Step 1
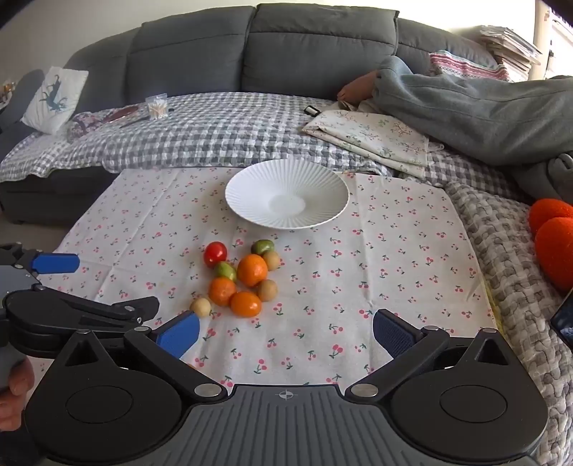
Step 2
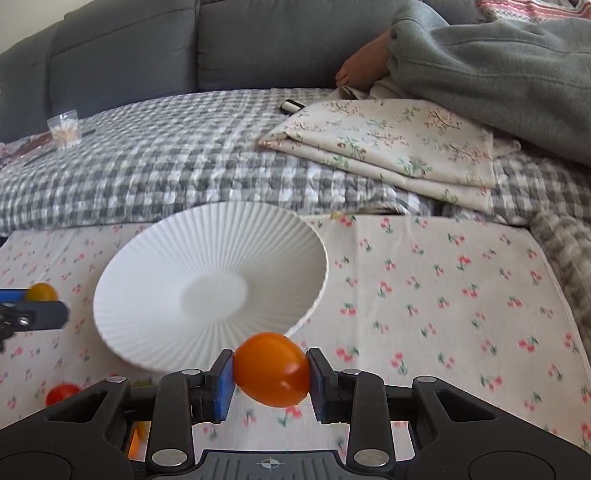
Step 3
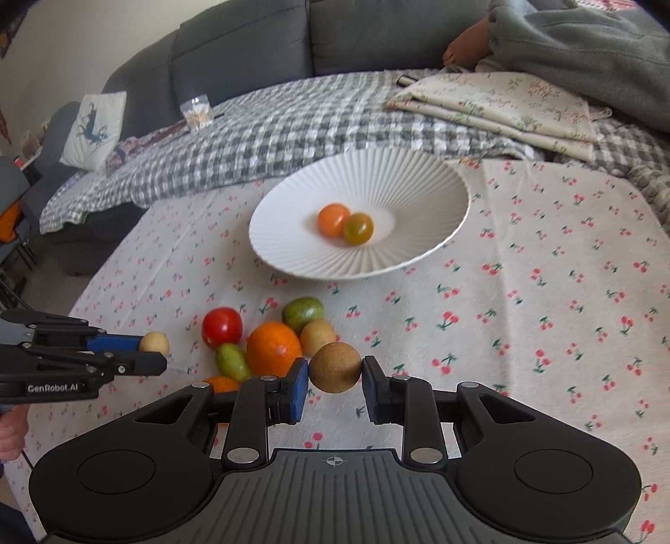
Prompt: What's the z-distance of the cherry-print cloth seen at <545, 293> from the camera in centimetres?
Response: 21.3

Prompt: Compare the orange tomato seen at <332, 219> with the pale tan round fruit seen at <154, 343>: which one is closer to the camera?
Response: pale tan round fruit

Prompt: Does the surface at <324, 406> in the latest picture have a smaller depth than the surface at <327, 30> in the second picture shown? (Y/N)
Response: Y

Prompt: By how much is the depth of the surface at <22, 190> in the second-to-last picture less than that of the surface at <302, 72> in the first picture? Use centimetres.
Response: 35.4

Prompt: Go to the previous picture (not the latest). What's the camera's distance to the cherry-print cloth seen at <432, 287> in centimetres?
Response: 30.3

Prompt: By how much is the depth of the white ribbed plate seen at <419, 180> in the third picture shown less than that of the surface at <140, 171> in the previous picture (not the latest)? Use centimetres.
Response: 14.2

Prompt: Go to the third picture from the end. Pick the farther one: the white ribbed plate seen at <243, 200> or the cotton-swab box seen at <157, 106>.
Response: cotton-swab box

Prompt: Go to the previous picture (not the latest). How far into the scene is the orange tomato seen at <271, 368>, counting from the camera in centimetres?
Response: 12.1

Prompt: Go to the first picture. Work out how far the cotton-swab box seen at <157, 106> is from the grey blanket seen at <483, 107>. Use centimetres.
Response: 93.0

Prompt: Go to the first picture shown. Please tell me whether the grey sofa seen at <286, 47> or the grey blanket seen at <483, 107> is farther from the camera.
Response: grey sofa

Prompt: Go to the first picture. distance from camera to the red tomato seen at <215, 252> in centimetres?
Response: 37.1

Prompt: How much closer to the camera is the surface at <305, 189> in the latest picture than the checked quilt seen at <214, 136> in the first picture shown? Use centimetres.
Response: 24.1

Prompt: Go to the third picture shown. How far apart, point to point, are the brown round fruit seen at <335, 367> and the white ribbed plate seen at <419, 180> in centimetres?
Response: 25.2

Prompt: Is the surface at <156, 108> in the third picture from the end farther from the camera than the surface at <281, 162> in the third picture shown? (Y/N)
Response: Y

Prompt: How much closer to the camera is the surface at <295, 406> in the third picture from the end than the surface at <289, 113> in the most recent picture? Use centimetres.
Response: 42.5

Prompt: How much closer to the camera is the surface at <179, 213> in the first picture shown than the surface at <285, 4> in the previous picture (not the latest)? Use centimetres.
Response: 24.9

